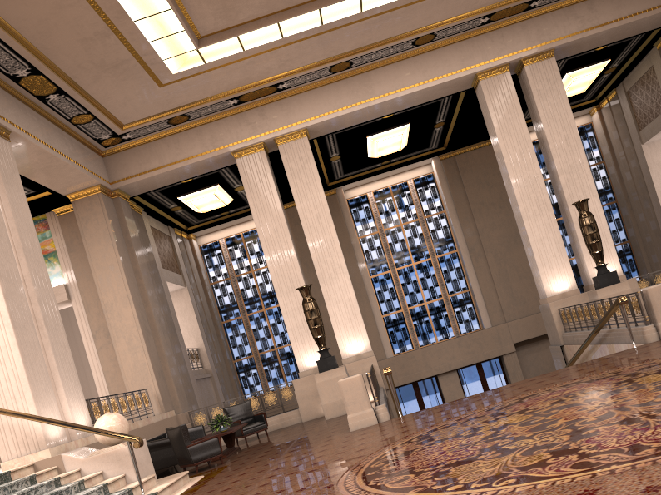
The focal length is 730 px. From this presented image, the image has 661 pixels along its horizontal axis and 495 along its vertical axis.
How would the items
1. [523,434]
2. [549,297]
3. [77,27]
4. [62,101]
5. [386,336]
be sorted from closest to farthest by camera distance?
1. [523,434]
2. [77,27]
3. [62,101]
4. [549,297]
5. [386,336]

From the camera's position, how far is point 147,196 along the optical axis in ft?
62.5

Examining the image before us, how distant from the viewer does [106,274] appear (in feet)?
53.4

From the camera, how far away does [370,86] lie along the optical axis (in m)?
17.0

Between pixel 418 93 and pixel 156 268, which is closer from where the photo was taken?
pixel 418 93

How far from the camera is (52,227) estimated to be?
56.7 ft

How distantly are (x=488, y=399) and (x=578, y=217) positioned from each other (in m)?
7.94

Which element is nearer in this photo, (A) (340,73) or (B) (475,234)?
(A) (340,73)

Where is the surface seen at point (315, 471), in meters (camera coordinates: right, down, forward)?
(-0.16, 2.47, 7.90)

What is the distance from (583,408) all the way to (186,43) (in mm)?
9870

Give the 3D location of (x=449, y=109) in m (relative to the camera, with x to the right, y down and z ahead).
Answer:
(3.08, -3.55, 19.65)

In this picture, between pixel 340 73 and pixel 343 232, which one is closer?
pixel 340 73

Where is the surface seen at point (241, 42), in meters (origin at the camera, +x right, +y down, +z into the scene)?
(-1.67, -3.79, 14.26)

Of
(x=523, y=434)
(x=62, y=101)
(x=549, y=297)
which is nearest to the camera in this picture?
(x=523, y=434)

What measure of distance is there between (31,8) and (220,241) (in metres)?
13.6

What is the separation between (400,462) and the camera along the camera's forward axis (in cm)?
684

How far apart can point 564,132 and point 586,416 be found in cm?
1149

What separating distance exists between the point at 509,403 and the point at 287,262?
340 inches

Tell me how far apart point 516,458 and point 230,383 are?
1833 centimetres

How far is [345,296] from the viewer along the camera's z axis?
16.6 m

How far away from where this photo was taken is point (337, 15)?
47.3 ft

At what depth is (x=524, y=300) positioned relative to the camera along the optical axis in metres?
22.9

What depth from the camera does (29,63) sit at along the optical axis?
12.5m
